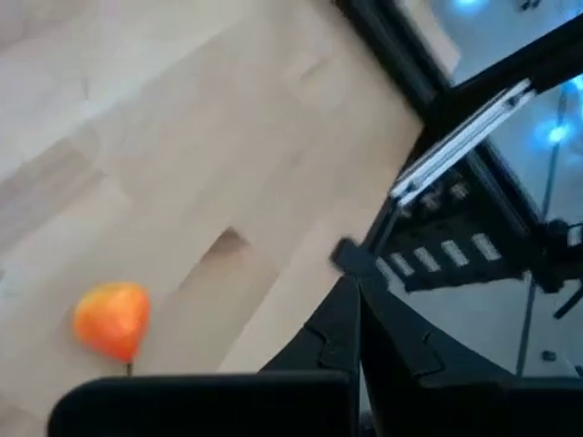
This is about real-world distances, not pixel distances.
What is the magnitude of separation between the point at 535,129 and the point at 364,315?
3.476m

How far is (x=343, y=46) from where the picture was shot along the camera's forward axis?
1.205 feet

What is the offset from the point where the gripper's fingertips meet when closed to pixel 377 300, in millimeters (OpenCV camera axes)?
(2, -2, -20)

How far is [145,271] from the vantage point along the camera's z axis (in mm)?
213

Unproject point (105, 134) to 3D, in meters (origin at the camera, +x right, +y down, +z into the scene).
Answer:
(-0.101, -0.046, 0.220)

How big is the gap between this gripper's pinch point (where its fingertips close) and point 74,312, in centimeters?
14.6

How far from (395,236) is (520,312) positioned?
1.996 metres

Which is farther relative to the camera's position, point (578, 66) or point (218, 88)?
point (578, 66)

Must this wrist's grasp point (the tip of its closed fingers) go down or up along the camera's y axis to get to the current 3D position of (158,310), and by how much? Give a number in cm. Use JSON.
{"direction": "down", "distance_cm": 2.8}

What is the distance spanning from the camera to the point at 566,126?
3254mm

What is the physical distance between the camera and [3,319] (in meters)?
0.174

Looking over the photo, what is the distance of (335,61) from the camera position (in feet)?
1.167

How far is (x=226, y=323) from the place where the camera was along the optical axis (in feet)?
0.759

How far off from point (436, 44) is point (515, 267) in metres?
0.292

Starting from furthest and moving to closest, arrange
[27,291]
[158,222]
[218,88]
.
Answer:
1. [218,88]
2. [158,222]
3. [27,291]

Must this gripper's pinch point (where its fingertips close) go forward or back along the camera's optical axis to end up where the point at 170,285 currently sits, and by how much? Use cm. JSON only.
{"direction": "forward", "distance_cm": 11.0}

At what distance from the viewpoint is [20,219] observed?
0.616ft

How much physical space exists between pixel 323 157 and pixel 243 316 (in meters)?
0.142

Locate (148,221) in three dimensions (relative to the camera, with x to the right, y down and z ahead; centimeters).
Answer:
(-7.8, 0.2, 22.1)

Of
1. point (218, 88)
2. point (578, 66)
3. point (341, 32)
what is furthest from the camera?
point (341, 32)

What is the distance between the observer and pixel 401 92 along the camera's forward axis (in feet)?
1.332

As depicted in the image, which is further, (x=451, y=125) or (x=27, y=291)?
(x=451, y=125)

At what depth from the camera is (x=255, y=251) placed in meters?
0.255

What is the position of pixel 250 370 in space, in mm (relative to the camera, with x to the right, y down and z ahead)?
(-24, 90, 232)

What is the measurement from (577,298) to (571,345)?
246.5cm

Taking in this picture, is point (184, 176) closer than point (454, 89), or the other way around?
point (184, 176)

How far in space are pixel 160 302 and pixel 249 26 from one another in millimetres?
215
